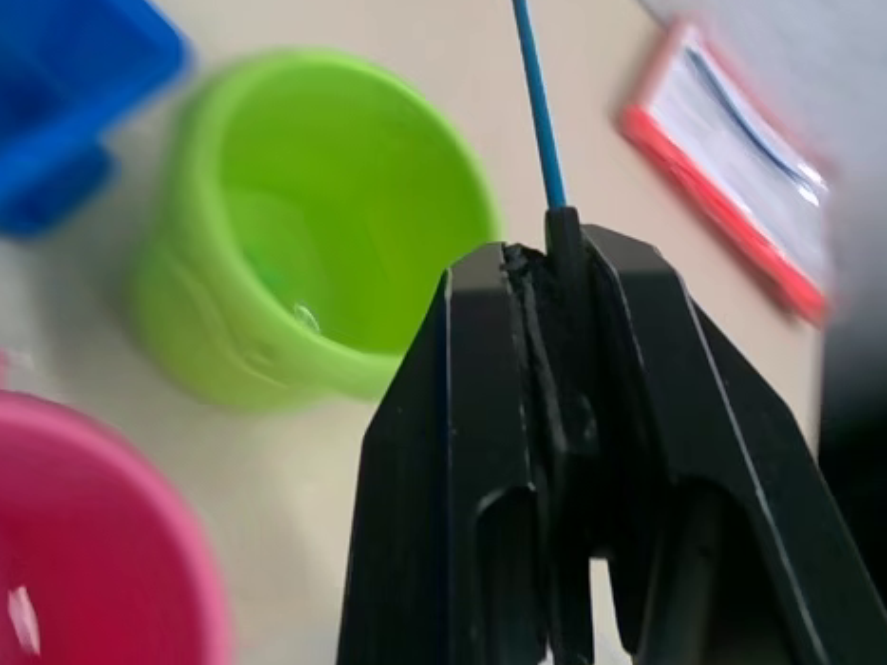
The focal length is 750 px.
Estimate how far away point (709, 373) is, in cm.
6.5
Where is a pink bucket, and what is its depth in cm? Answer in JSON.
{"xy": [50, 576], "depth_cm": 18.6}
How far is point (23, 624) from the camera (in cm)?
18.6
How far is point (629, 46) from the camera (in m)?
0.56
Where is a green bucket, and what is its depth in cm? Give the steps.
Pixel: (264, 228)
Opposite edges: (185, 385), (407, 86)
Apparent span = √((407 − 185)² + (385 − 86)²) = 372 px
Real span ≈ 12.3 cm
Depth = focal length × real span ÷ apparent span = 750 × 12.3 ÷ 372 = 24.8 cm
